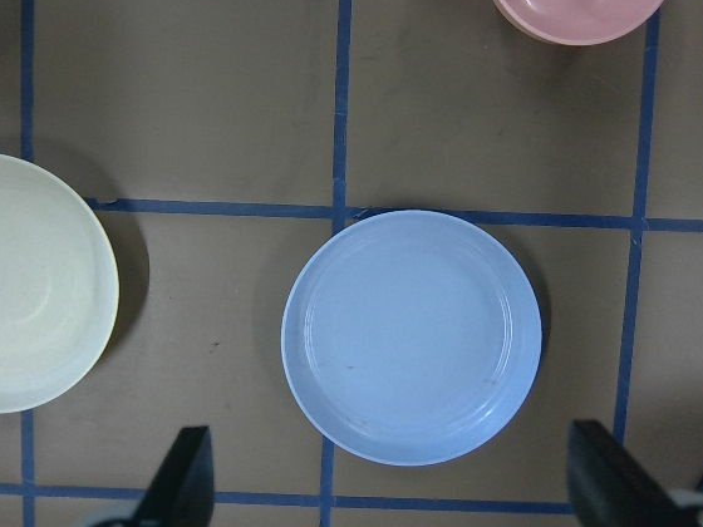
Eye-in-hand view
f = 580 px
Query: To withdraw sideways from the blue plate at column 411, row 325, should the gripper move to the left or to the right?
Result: left
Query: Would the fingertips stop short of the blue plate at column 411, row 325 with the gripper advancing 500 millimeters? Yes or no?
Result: no
